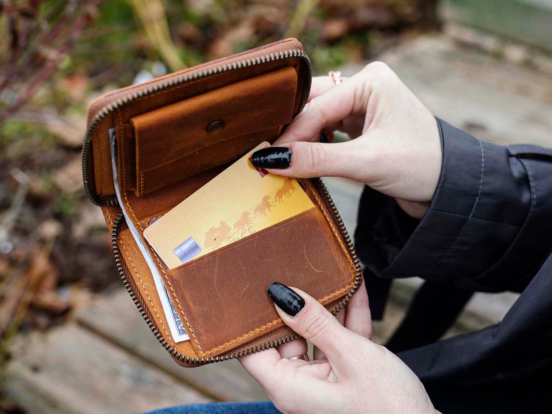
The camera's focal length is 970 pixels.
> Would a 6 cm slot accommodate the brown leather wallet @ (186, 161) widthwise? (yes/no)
no
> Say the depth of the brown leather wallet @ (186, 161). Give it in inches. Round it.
18 in
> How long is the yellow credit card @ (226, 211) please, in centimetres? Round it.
8 cm
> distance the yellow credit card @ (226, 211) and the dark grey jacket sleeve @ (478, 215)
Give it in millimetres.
130 mm
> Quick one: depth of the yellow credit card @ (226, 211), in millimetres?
486 mm
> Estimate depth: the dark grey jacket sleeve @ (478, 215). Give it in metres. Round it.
0.51 m
